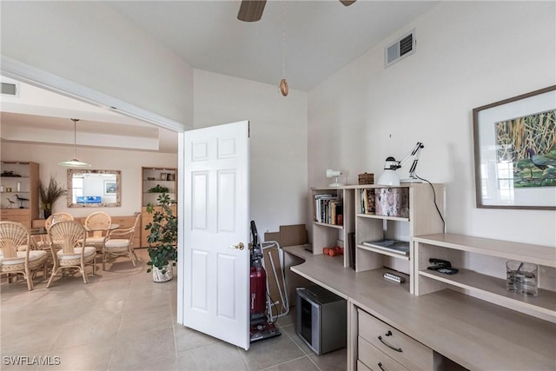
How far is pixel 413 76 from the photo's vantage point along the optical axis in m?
2.01

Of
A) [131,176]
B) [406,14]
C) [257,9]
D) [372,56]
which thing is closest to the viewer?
[257,9]

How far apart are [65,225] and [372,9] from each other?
4.85m

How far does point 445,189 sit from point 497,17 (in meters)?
1.10

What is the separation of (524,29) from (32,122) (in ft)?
21.6

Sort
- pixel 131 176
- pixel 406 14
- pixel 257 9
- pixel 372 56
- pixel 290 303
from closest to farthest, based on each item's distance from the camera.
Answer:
pixel 257 9, pixel 406 14, pixel 372 56, pixel 290 303, pixel 131 176

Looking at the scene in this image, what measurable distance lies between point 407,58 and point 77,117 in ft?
12.9

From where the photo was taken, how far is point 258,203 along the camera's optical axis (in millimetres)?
3129

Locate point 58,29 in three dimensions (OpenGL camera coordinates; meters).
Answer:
(-1.31, 0.93, -1.46)

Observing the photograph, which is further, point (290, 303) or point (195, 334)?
point (290, 303)

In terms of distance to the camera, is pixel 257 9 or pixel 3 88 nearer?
pixel 257 9

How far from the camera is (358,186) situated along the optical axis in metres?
1.98

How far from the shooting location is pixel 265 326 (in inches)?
101

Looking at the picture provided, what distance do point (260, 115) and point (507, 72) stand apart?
2.37m

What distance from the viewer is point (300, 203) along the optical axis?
3404 millimetres

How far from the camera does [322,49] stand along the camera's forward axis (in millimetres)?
2434

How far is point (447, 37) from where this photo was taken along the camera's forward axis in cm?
177

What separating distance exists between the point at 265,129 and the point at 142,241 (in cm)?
507

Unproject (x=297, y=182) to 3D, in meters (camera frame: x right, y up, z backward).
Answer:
(0.27, 0.04, -3.40)

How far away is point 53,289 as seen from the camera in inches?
144

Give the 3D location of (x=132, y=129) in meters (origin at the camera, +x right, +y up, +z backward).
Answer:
(-2.91, 1.13, -4.89)

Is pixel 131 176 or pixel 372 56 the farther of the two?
pixel 131 176

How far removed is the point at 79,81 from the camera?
157cm
